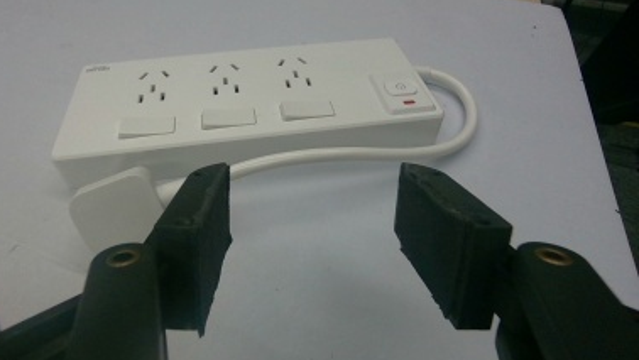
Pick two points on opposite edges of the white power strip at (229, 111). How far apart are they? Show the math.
Real size ≈ 20.9 cm
Edges: (62, 128), (427, 91)
Size in pixels = sqrt((427 - 62)^2 + (128 - 91)^2) = 367 px
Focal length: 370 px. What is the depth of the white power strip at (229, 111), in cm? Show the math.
Depth = focal length * real size / size in pixels = 370 * 20.9 / 367 = 21.1 cm
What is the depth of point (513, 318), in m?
0.067
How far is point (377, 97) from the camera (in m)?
0.216
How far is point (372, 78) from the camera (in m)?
0.226
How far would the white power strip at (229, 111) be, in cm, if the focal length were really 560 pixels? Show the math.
Depth = focal length * real size / size in pixels = 560 * 20.9 / 367 = 31.9 cm
